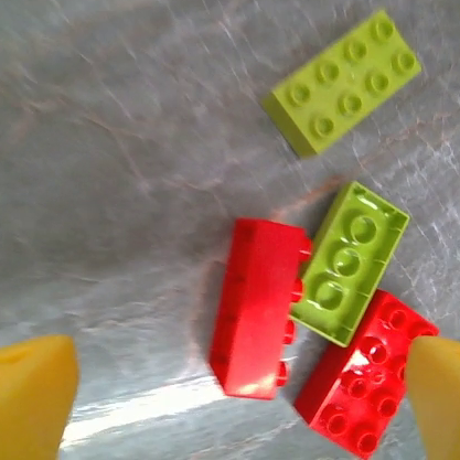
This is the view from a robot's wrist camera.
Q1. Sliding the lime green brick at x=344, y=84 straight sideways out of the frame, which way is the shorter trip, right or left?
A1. right

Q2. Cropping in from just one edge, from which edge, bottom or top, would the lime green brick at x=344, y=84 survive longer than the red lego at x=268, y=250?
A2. bottom

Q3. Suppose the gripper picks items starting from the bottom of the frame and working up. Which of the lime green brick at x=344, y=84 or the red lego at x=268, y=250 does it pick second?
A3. the lime green brick

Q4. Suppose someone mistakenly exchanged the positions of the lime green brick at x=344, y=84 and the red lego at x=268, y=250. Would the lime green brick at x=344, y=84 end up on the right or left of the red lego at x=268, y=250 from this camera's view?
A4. left

